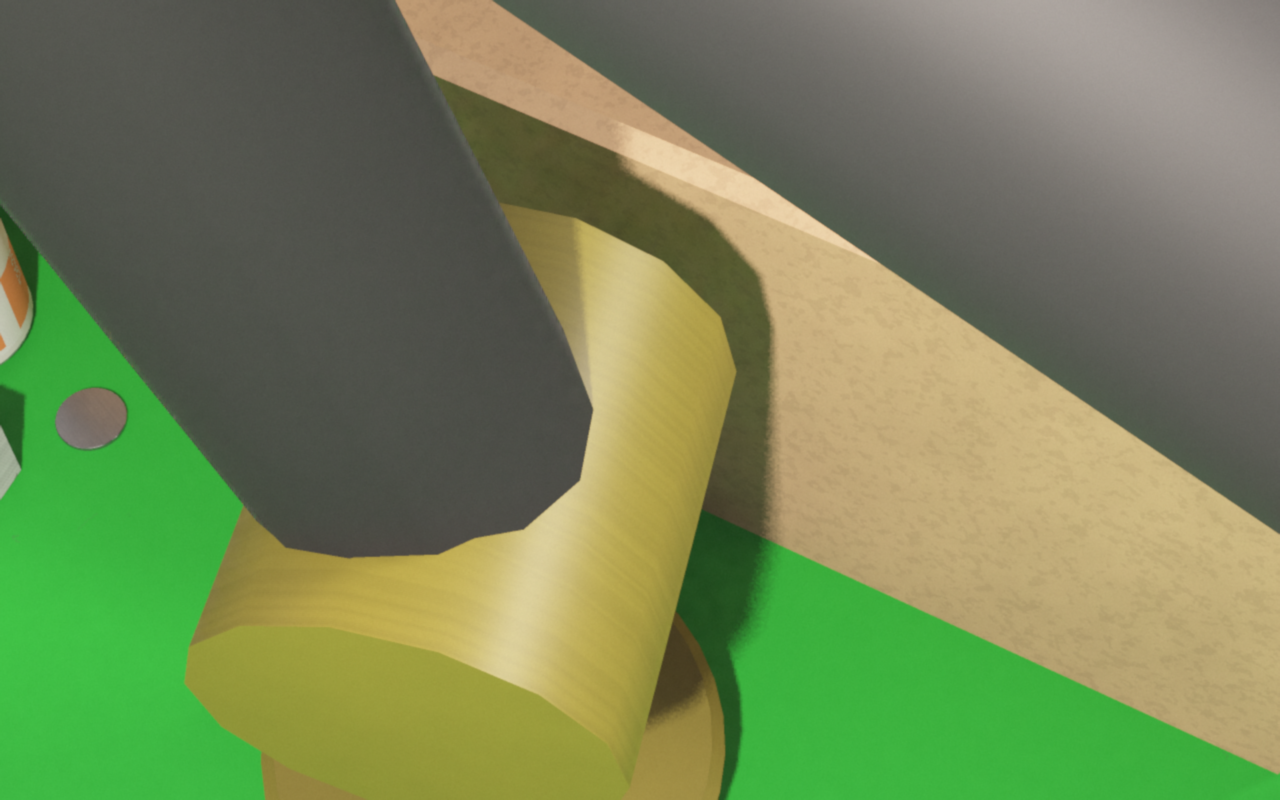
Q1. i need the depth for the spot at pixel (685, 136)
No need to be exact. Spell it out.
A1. Seven hundred sixty-seven millimetres

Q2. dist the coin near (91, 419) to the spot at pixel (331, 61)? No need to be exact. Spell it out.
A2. Three hundred eighty-three millimetres

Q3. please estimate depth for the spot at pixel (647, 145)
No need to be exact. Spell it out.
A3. Five hundred fifty-four millimetres

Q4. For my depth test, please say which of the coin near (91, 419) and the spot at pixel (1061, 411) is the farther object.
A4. The coin near (91, 419)

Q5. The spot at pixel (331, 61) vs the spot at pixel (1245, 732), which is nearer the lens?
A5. The spot at pixel (331, 61)

